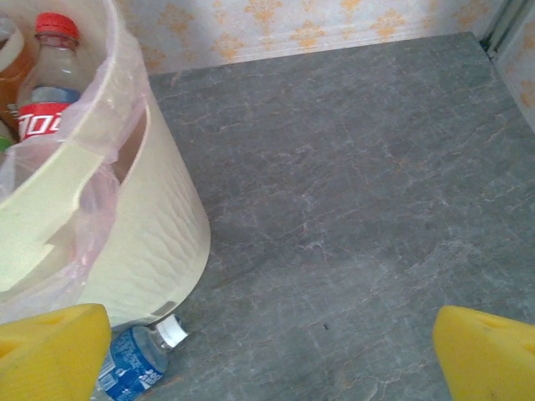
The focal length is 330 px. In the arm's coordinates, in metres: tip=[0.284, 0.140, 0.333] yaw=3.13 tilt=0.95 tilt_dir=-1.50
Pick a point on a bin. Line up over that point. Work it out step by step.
Bin: at (149, 263)
Where the gripper would land: (306, 358)
Offset right in the image: about -0.126 m
Offset up in the image: about 0.071 m
Image right, in the arm's axes = (cos(yaw), sin(yaw)) = (cos(3.13), sin(3.13)) = (-1.000, 0.012)
Image up, in the arm's axes = (-sin(yaw), cos(yaw)) = (-0.012, -1.000)
Move = offset right * image right + offset up * image up = -0.126 * (-1.000, 0.012) + 0.071 * (-0.012, -1.000) = (0.125, -0.073) m
Goal = tip + move = (0.284, 0.140) + (0.125, -0.073) = (0.409, 0.067) m
Length of the move = sqrt(0.125^2 + (-0.073)^2) = 0.145 m
Lined up before the move (within 0.02 m)? 0.145 >= 0.02, so no
